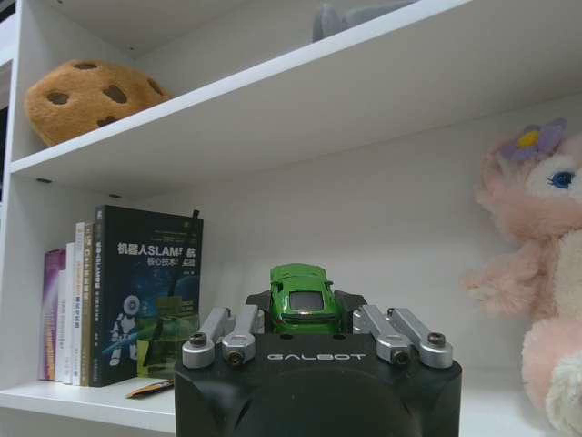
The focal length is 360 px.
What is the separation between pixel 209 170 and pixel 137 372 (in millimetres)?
338

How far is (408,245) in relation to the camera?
501 mm

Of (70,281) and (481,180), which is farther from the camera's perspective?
(70,281)

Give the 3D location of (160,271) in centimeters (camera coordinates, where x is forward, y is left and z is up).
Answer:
(59.5, 21.1, -8.4)

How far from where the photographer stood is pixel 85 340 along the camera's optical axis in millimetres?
510

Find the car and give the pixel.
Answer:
(304, 298)

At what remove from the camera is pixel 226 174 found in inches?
24.93

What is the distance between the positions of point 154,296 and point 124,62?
0.56 meters

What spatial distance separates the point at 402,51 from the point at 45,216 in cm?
61.1

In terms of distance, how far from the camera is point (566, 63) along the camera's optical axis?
1.205 ft

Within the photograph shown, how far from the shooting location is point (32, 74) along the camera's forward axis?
2.033 ft

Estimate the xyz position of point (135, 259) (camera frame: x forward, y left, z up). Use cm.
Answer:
(55.9, 23.9, -6.1)

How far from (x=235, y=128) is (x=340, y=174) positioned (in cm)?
18.7

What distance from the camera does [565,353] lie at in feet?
0.80

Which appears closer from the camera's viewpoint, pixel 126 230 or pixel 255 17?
pixel 126 230

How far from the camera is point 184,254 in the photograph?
55.5 centimetres

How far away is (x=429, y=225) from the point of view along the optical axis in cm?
49.2

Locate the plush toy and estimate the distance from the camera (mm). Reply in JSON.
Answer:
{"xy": [546, 264], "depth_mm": 335}

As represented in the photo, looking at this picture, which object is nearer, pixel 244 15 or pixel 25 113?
pixel 25 113
